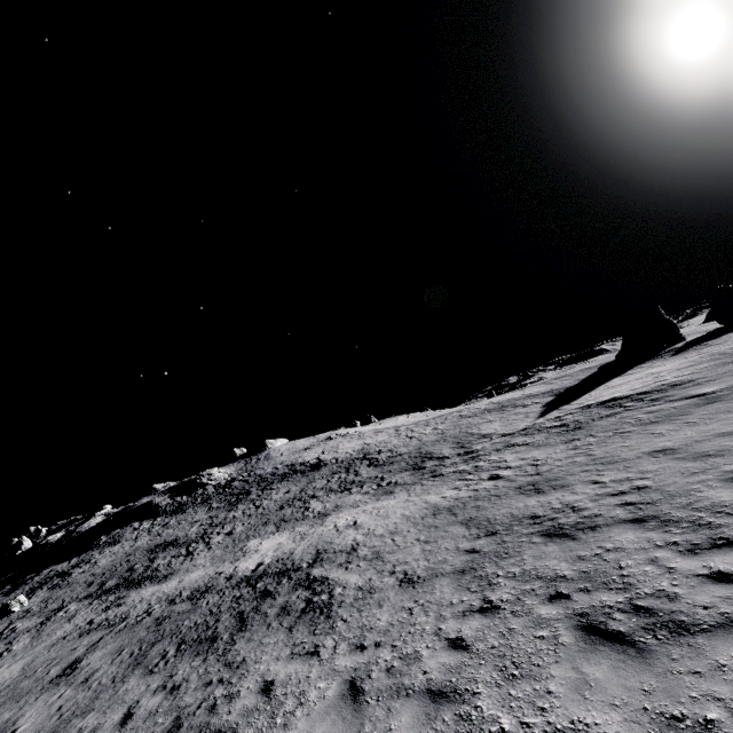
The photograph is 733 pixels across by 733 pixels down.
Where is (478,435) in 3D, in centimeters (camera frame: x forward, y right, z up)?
(3266, 995, -617)

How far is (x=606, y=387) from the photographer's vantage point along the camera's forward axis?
105ft

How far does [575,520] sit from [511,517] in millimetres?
2548

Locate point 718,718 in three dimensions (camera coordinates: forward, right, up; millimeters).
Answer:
(3504, 3367, -3367)

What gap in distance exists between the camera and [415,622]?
303 inches

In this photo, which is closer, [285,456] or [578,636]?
[578,636]

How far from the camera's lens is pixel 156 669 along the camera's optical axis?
425 inches

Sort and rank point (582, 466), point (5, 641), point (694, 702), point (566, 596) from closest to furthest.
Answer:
point (694, 702) → point (566, 596) → point (582, 466) → point (5, 641)

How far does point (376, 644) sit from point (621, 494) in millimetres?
7488

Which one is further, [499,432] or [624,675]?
[499,432]

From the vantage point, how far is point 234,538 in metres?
27.5

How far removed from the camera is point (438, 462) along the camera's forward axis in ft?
92.0

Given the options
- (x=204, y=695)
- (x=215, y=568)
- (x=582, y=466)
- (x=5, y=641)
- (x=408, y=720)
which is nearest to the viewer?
(x=408, y=720)

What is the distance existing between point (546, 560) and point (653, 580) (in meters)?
2.34

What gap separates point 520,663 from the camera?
5281mm

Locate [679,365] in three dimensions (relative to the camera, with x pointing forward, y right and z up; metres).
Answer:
(27.31, 23.34, 0.04)

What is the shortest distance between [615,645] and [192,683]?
9.54 meters

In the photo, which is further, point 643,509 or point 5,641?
point 5,641

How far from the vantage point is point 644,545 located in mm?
6977

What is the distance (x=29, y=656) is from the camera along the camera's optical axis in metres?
18.2

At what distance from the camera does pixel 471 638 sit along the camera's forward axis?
636 cm

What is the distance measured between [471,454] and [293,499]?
16.2 meters

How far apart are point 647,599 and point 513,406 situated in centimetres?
3857
